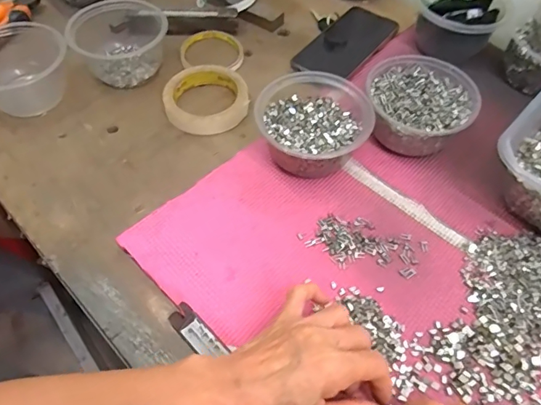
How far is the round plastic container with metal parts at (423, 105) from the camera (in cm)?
49.1
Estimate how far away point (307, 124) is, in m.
0.441
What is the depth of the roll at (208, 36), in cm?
59.8
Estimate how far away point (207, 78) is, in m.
0.521
